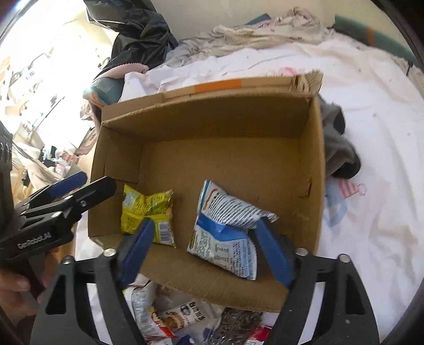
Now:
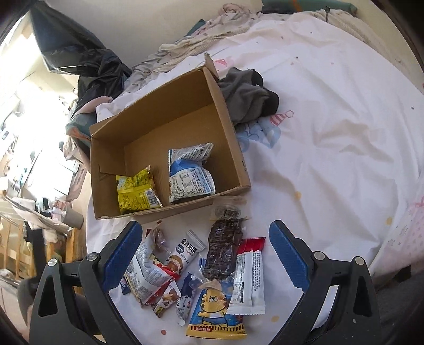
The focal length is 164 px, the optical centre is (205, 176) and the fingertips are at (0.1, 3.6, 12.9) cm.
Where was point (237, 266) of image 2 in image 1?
out of view
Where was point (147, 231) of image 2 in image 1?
[149, 280]
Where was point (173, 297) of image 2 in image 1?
out of view
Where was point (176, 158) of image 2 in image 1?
[217, 214]
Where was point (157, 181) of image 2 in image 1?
[177, 213]
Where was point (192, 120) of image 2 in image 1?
[251, 151]
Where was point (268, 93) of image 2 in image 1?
[354, 155]
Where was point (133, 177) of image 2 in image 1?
[147, 199]
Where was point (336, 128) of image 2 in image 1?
[395, 229]
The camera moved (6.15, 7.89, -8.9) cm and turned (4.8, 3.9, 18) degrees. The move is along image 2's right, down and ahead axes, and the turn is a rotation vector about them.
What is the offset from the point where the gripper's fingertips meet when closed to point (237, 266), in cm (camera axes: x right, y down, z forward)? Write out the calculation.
In image 1: out of view, so can't triangulate
Depth by eye ≈ 17.9 cm
Right of the camera ≈ 4.0 cm
Down from the camera ≈ 11.2 cm
Offset = (right, down, depth) − fingertips = (4.0, 11.2, 17.9) − (0.1, 3.6, 12.9) = (3.9, 7.6, 5.0) cm
If I closed now, would that point be between the fingertips? no
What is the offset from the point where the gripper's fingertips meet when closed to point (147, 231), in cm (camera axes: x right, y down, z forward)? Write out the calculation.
In image 1: (149, 280)
Lens distortion: too large to triangulate
Depth by eye ≈ 27.9 cm
Right of the camera ≈ -10.8 cm
Down from the camera ≈ 10.2 cm
Offset = (right, down, depth) − fingertips = (-10.8, 10.2, 27.9) − (0.1, 3.6, 12.9) = (-10.9, 6.6, 15.0) cm
If I closed now, would that point be between the fingertips? no
